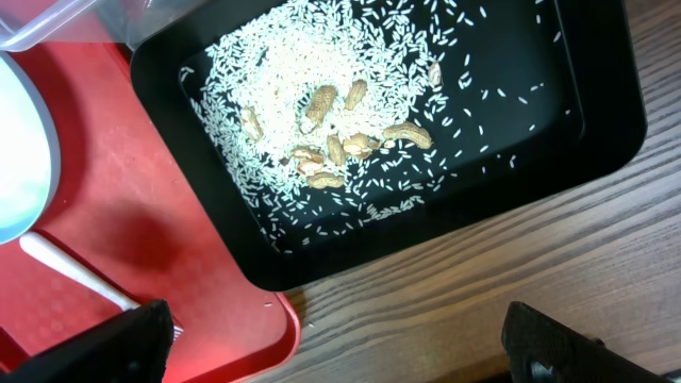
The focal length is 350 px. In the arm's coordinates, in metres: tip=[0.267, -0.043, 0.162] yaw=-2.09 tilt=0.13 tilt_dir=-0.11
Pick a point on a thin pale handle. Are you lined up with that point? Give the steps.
Thin pale handle: pixel (38, 248)
Spot straight below the gripper: (350, 169)
Offset right in the image ≈ -0.266 m
Offset up in the image ≈ -0.074 m
Image right, in the arm's axes = (cos(yaw), sin(yaw)) = (cos(-2.09), sin(-2.09)) = (-0.496, -0.868)
Image up, in the arm's axes = (-sin(yaw), cos(yaw)) = (0.868, -0.496)
Move = offset right * image right + offset up * image up = -0.266 * (-0.496, -0.868) + (-0.074) * (0.868, -0.496) = (0.068, 0.268) m
New position = tip + move = (0.267, -0.043) + (0.068, 0.268) = (0.335, 0.225) m
Distance to move = sqrt(0.068^2 + 0.268^2) = 0.276 m
Lined up (within 0.02 m)? 0.276 >= 0.02, so no
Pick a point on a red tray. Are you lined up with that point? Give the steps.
Red tray: pixel (123, 218)
Spot straight below the gripper: (350, 169)
Offset right in the image ≈ -0.189 m
Offset up in the image ≈ -0.047 m
Image right, in the arm's axes = (cos(yaw), sin(yaw)) = (cos(-2.09), sin(-2.09)) = (-0.496, -0.868)
Image up, in the arm's axes = (-sin(yaw), cos(yaw)) = (0.868, -0.496)
Move = offset right * image right + offset up * image up = -0.189 * (-0.496, -0.868) + (-0.047) * (0.868, -0.496) = (0.053, 0.187) m
New position = tip + move = (0.267, -0.043) + (0.053, 0.187) = (0.320, 0.144) m
Distance to move = sqrt(0.053^2 + 0.187^2) = 0.194 m
Lined up (within 0.02 m)? 0.194 >= 0.02, so no
